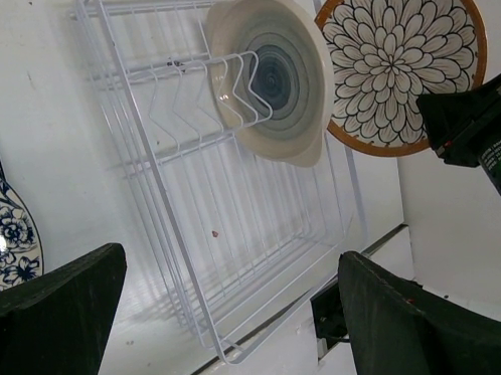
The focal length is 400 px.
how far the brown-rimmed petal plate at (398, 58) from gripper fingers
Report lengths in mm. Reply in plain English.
Something like 391 millimetres.

